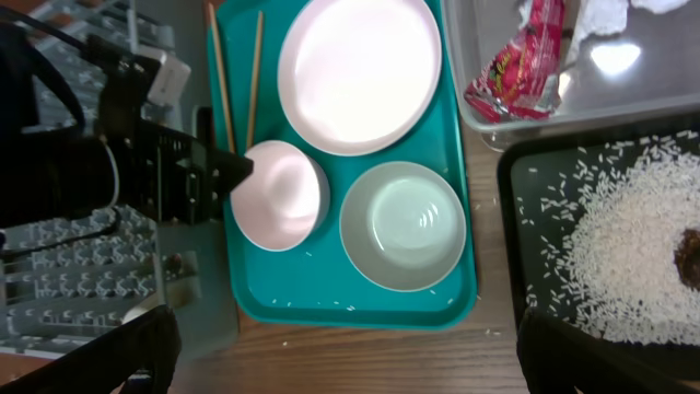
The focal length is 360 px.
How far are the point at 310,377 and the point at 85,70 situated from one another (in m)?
0.552

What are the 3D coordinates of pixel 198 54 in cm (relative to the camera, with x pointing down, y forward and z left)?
(-18.8, 47.0, 19.8)

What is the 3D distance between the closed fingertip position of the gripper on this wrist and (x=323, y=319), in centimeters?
32.9

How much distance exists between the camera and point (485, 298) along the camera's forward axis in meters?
0.340

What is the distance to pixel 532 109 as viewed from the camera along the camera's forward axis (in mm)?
228

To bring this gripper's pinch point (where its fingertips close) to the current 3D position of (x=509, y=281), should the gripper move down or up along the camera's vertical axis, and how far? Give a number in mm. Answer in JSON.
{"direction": "down", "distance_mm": 46}

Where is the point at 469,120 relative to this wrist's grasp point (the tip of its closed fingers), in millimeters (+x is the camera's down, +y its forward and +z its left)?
(-86, 148, -84)

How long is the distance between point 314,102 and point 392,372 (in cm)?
31.1

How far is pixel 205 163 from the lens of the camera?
0.293 m

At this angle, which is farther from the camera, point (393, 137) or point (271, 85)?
point (271, 85)

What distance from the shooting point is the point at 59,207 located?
238 millimetres

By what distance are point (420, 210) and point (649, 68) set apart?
0.710 ft

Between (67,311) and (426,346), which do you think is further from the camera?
(67,311)

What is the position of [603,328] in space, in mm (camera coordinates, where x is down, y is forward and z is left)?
(113, 297, -216)

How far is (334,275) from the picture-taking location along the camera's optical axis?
409mm

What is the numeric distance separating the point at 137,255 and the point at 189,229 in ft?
0.533

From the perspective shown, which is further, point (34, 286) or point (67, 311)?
point (34, 286)

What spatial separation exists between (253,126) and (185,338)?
266 millimetres

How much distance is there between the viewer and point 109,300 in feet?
1.803

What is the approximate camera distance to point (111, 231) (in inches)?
21.77

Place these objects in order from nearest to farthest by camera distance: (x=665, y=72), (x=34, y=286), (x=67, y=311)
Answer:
1. (x=665, y=72)
2. (x=67, y=311)
3. (x=34, y=286)

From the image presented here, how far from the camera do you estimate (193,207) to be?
29.8 cm

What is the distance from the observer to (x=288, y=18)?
1.392 ft

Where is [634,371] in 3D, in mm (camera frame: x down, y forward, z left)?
(30, 61, -50)

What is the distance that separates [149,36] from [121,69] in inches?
7.57

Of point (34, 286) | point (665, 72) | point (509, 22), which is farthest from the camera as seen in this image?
point (34, 286)

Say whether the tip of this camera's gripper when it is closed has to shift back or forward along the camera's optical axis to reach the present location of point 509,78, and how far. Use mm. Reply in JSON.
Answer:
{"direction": "forward", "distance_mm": 160}
